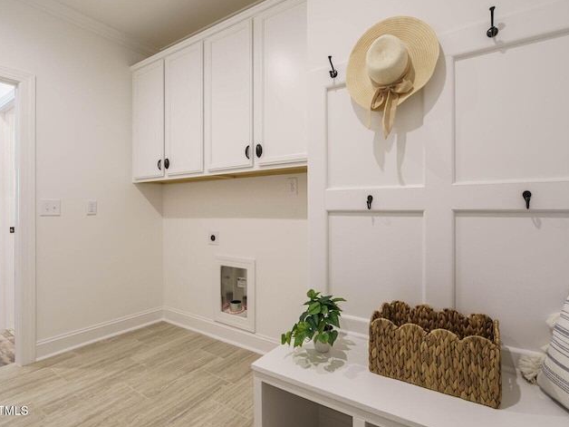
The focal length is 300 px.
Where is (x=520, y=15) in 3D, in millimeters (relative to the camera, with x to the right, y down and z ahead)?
(793, -664, 1006)

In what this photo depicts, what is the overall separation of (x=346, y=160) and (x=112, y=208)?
2.19 metres

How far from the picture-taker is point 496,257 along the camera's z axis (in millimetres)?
1065

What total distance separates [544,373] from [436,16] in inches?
50.3

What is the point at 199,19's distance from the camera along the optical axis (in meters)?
2.43

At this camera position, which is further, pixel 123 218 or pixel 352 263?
pixel 123 218

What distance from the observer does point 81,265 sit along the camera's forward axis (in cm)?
243

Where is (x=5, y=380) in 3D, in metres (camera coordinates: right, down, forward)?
(-1.77, 1.06, 1.91)

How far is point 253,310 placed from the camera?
90.7 inches

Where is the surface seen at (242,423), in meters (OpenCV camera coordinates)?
(-0.21, 1.07, 1.53)

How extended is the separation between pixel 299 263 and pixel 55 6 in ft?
8.53

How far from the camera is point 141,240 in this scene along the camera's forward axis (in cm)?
281

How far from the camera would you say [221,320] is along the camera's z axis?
8.20ft

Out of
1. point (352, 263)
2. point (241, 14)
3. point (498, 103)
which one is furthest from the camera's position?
point (241, 14)

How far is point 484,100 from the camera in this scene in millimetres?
1074

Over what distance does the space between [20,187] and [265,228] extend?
1728 millimetres

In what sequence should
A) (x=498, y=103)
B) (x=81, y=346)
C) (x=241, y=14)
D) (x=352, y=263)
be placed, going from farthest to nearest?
(x=81, y=346)
(x=241, y=14)
(x=352, y=263)
(x=498, y=103)

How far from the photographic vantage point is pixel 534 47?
1.00 meters

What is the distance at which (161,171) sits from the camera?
8.18ft

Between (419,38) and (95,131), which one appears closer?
(419,38)

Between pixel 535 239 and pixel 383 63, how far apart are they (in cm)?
81

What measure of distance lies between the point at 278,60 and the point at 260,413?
5.90 ft
